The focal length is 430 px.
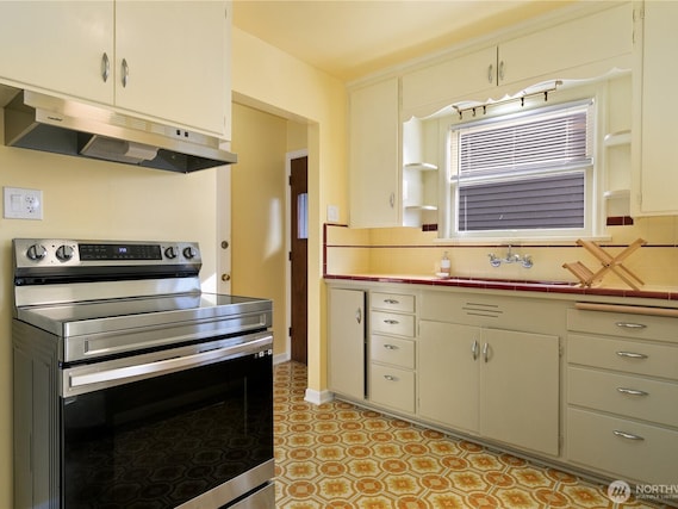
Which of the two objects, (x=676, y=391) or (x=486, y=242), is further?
(x=486, y=242)

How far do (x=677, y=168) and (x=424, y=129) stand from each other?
5.40 feet

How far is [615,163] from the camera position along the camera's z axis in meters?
2.49

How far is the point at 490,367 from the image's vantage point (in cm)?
237

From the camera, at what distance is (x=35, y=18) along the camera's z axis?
1.33m

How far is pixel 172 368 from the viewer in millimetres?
1392

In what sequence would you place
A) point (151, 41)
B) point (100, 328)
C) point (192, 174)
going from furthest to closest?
1. point (192, 174)
2. point (151, 41)
3. point (100, 328)

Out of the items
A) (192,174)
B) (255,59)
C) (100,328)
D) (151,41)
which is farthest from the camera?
(255,59)

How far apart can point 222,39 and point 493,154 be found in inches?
76.2

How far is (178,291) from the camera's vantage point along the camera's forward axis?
6.37 feet

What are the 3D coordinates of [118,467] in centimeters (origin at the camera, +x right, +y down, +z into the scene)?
(-66, 64, 130)

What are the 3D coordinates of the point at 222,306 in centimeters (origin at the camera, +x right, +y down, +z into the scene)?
(-42, 19, 155)

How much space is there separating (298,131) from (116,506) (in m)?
3.48

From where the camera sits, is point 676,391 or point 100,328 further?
point 676,391

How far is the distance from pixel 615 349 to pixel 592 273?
0.48 metres

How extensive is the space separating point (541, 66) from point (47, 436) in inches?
111

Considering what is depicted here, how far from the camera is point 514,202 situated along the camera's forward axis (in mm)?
2909

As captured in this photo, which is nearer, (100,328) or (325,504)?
(100,328)

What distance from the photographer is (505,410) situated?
91.2 inches

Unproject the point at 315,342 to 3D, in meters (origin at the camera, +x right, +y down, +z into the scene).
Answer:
(-0.18, 0.65, 3.19)

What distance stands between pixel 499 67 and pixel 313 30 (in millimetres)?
1128

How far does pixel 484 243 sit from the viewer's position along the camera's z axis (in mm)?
2960

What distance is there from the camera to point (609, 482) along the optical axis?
205cm
